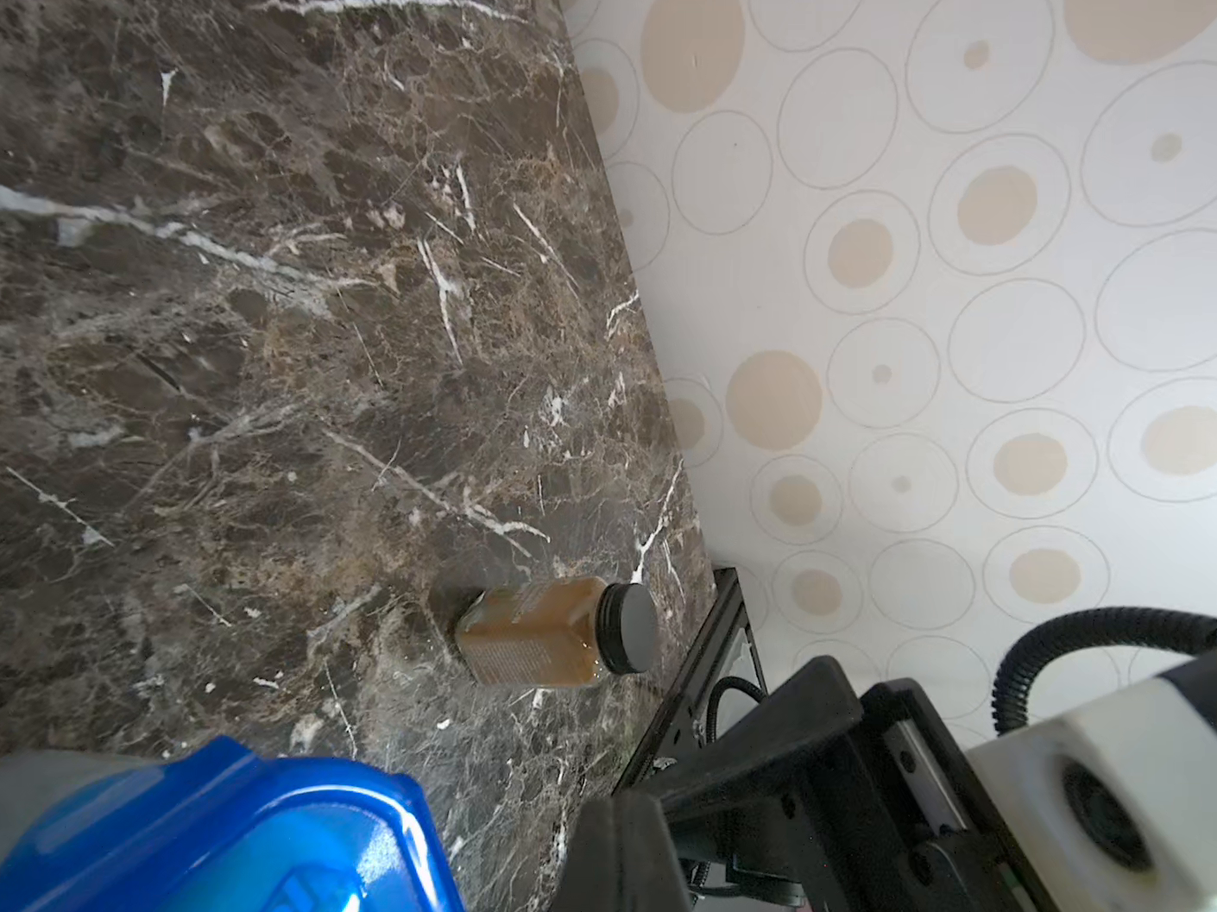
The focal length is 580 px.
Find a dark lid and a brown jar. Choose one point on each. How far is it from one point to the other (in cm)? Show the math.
Dark lid: at (625, 621), depth ≈ 28.0 cm
Brown jar: at (556, 632), depth ≈ 28.9 cm
Gap in the image plane ≈ 3.5 cm
Depth gap = 28.9 - 28.0 = 0.9 cm
Total distance = √(gap in the image plane² + depth gap²) = √(3.5² + 0.9²) = 3.6 cm
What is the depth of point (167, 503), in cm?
21.5
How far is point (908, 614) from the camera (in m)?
0.66
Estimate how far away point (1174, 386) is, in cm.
49.7
